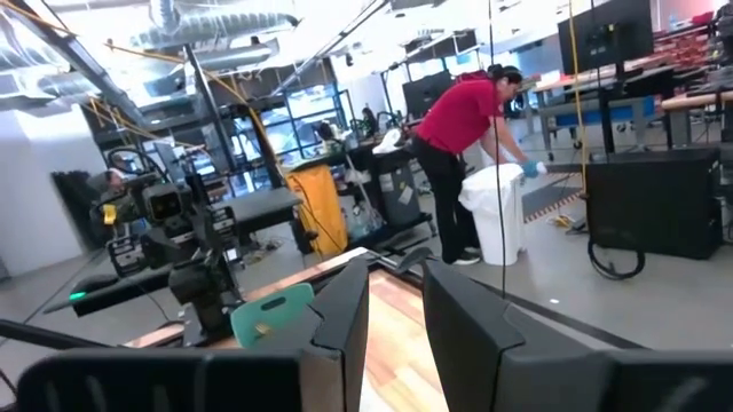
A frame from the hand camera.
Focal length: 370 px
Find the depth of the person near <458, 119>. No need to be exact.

2.2 metres

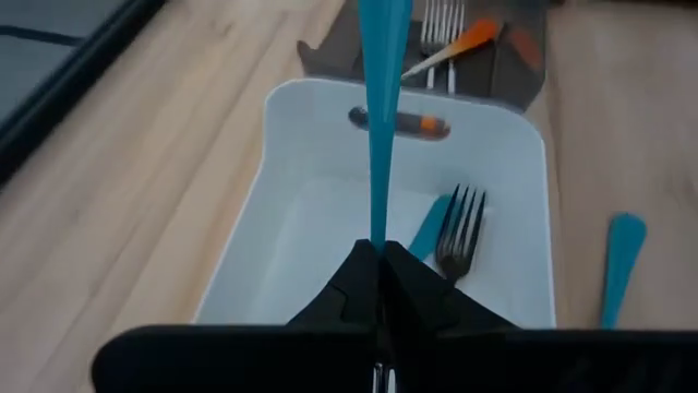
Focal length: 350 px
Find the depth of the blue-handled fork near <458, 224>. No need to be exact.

0.2 metres

